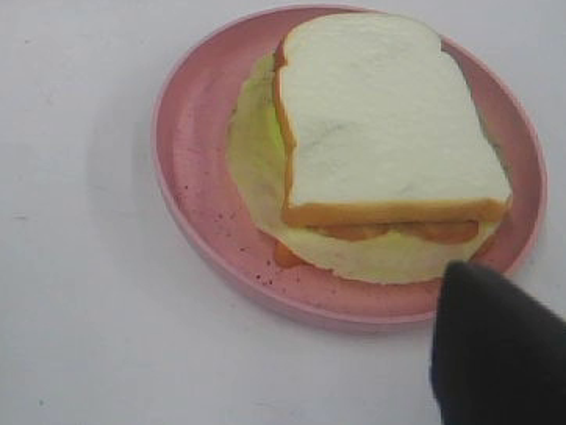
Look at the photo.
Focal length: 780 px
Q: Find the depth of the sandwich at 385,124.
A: 0.396 meters.
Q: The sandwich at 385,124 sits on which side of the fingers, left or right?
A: Right.
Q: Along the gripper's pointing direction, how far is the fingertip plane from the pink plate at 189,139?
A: 0.307 meters.
